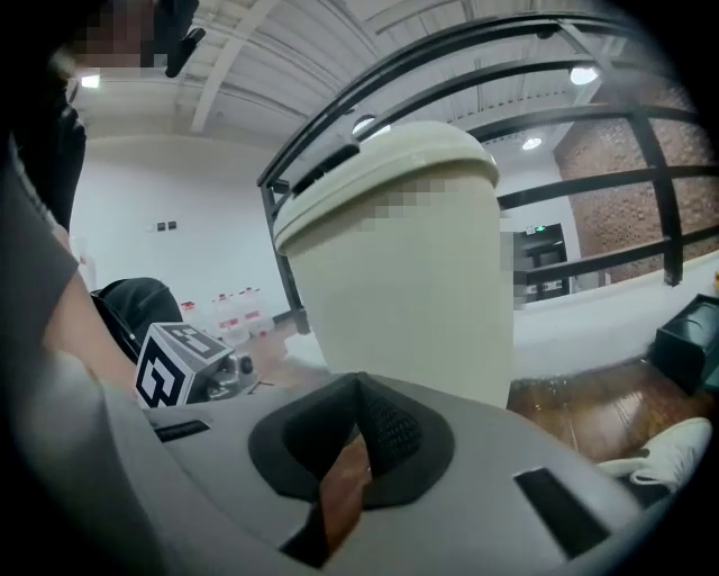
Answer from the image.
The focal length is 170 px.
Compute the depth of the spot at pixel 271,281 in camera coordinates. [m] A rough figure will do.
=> ~2.19 m
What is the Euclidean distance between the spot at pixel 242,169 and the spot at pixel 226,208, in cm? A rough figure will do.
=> ~79 cm
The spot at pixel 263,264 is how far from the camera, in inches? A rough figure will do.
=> ~85 in
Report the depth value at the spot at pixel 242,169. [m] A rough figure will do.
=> ~2.03 m
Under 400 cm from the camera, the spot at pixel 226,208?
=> Yes
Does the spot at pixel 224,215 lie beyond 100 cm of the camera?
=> Yes
